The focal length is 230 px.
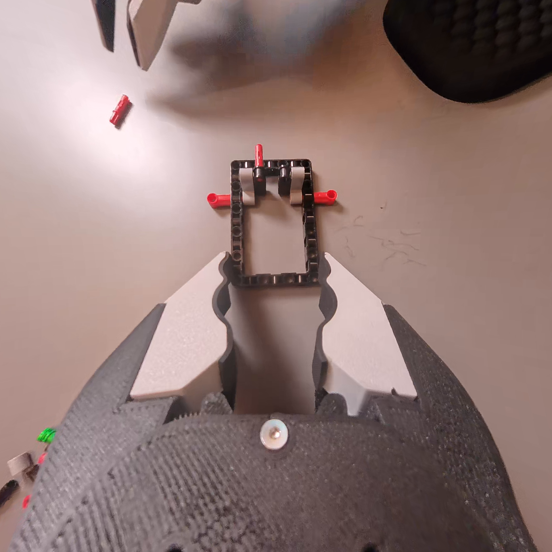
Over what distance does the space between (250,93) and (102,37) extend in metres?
0.10

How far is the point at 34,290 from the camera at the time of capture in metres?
0.15

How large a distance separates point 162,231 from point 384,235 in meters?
0.15

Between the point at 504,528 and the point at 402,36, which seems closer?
the point at 504,528

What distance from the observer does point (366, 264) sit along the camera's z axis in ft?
0.52

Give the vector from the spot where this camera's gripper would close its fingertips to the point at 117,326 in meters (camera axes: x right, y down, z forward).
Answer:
(-0.099, 0.046, -0.008)

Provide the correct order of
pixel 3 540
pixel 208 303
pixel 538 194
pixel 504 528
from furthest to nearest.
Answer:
pixel 538 194 > pixel 3 540 > pixel 208 303 > pixel 504 528

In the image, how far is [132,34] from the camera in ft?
0.47

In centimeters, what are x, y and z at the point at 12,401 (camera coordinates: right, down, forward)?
(-15.3, 7.3, 13.5)

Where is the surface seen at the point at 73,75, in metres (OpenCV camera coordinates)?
(-0.157, -0.155, 0.179)

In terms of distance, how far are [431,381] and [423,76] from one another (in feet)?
0.77

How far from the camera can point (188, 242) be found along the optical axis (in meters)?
0.16

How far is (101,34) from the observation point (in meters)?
0.15

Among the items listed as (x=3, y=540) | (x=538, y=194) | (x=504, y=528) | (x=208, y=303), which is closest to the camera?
(x=504, y=528)

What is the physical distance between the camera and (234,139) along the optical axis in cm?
17.3

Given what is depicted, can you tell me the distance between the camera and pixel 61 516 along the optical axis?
4.2 centimetres

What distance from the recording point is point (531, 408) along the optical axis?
0.14m

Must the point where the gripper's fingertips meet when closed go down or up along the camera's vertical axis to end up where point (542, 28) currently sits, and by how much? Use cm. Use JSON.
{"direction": "up", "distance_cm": 17.1}

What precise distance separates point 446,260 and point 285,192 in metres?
0.12

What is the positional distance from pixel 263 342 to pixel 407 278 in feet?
0.34

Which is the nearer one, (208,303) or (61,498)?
(61,498)

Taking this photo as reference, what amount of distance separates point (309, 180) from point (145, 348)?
141 mm

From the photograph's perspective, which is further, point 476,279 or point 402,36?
point 402,36

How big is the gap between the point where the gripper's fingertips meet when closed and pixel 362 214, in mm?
69

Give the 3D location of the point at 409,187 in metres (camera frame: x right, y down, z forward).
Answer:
(0.097, -0.065, 0.169)

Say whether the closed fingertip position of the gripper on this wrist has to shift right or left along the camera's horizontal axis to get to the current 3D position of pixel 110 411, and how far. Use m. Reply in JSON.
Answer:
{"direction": "left", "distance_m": 0.041}

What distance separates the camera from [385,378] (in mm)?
65
